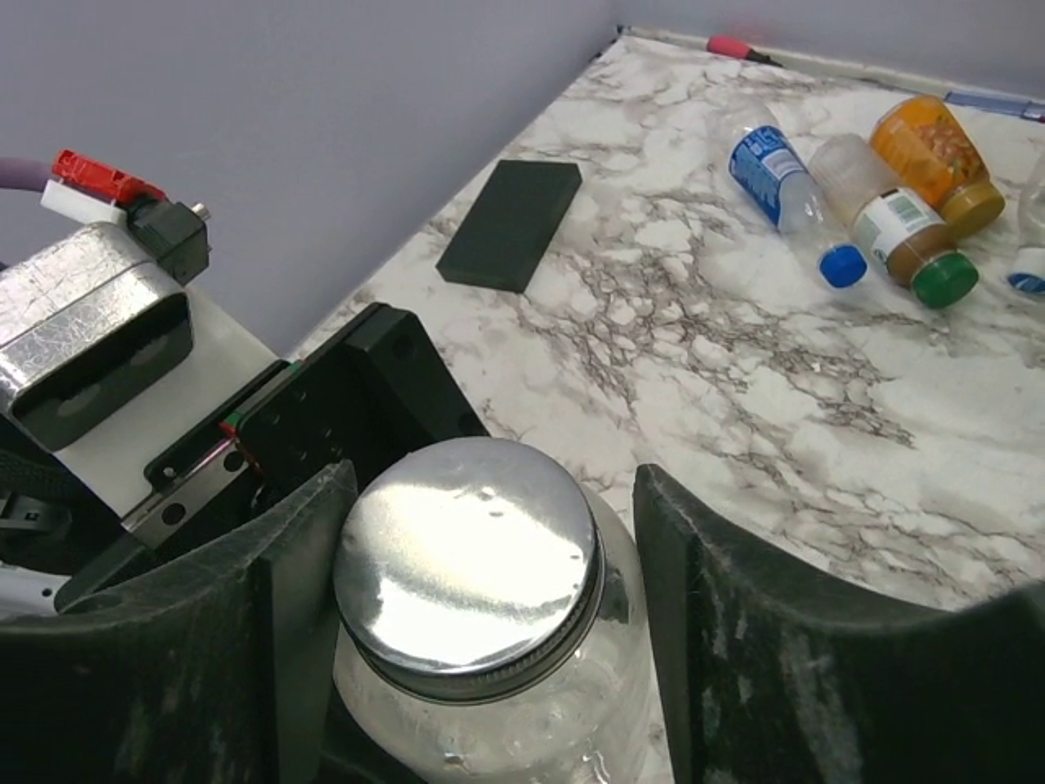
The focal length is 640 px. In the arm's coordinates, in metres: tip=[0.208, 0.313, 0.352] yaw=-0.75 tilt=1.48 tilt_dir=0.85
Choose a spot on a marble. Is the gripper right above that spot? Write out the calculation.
Marble: at (861, 425)
Where the gripper would land: (694, 704)
Error right in the picture ≈ 0.148 m
Error up in the picture ≈ 0.175 m
Picture right, in the arm's axes = (cos(yaw), sin(yaw)) = (cos(-0.75), sin(-0.75)) = (0.732, -0.682)
Picture up, in the arm's axes = (-sin(yaw), cos(yaw)) = (0.682, 0.732)
Move = error right × picture right + error up × picture up = 0.148 × (0.732, -0.682) + 0.175 × (0.682, 0.732) = (0.228, 0.027) m
New position = tip + move = (0.208, 0.313) + (0.228, 0.027) = (0.436, 0.340) m
Length of the move = √(0.228² + 0.027²) = 0.230 m
Lined up (within 0.02 m)? 0.230 ≥ 0.02, so no
